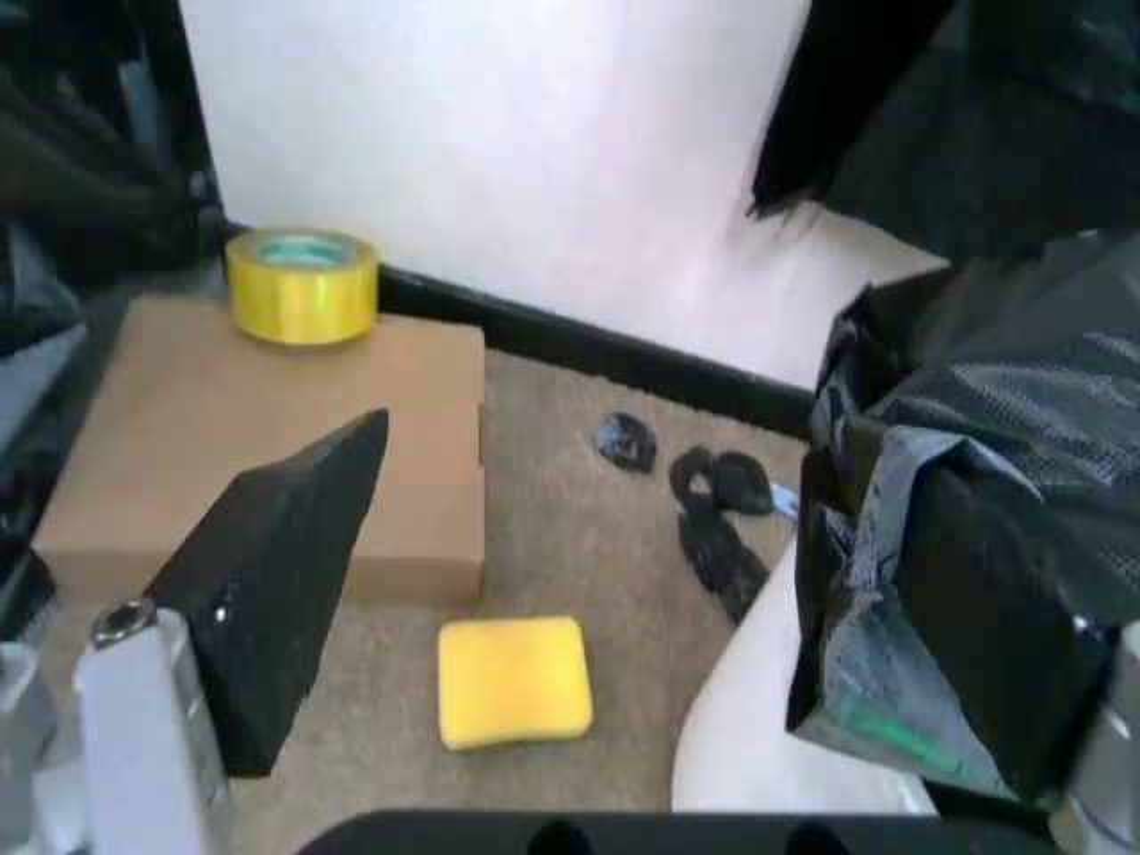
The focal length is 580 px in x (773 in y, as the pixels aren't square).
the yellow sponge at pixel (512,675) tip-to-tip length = 11.2 centimetres
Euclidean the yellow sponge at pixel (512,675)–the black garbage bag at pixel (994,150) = 43.3 centimetres
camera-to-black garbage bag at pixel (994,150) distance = 38.2 centimetres
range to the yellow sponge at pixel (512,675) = 43.5 centimetres
